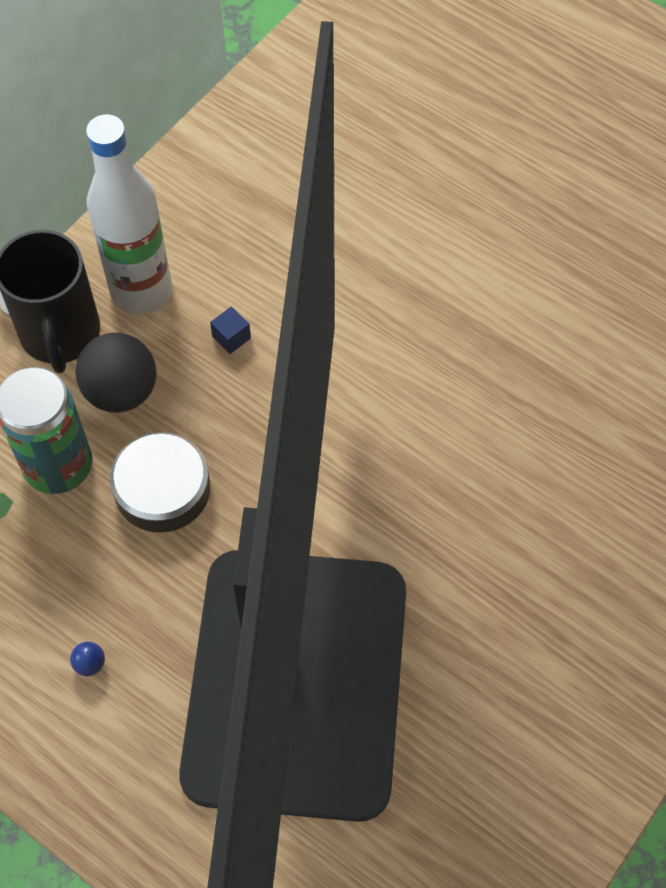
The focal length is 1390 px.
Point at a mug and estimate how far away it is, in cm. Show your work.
Position in the image: (42, 277)
Edges: (29, 231), (66, 361)
Apparent size = sqrt((66 - 29)**2 + (361 - 231)**2) = 135 px
Real size ~ 12.1 cm
Distance = focal length * real size / apparent size = 1390 * 12.1 / 135 = 124.6 cm
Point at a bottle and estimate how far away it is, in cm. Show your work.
Position in the image: (126, 223)
Edges: (91, 223), (157, 205)
Apparent size = sqrt((157 - 91)**2 + (223 - 205)**2) = 68 px
Real size ~ 5.9 cm
Distance = focal length * real size / apparent size = 1390 * 5.9 / 68 = 120.6 cm
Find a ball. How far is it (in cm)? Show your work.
Position in the image: (87, 658)
Edges: (70, 659), (104, 659)
Apparent size = 104 - 70 = 34 px
Real size ~ 2.7 cm
Distance = focal length * real size / apparent size = 1390 * 2.7 / 34 = 110.4 cm
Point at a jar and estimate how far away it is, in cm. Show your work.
Position in the image: (44, 430)
Edges: (9, 442), (79, 418)
Apparent size = sqrt((79 - 9)**2 + (442 - 418)**2) = 74 px
Real size ~ 6.0 cm
Distance = focal length * real size / apparent size = 1390 * 6.0 / 74 = 112.7 cm
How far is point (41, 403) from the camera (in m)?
1.136
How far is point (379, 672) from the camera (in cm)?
115.0
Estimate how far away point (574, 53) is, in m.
1.470
